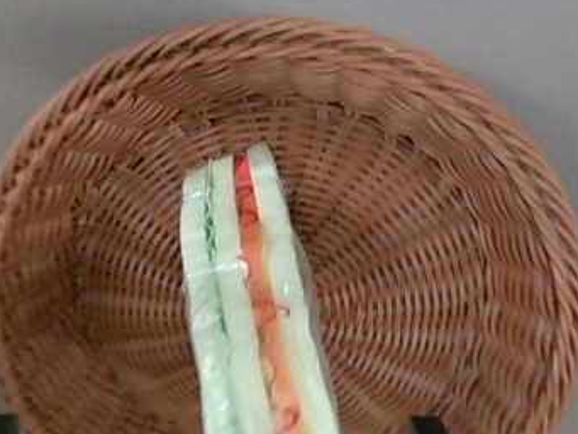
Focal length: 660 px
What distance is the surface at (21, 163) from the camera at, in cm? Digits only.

29.1

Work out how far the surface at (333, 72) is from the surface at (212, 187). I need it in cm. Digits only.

8.1

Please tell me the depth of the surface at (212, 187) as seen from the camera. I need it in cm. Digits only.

31.3

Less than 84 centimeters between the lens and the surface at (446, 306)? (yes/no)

yes

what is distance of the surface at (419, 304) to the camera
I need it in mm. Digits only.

349

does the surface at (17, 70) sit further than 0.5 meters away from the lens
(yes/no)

no

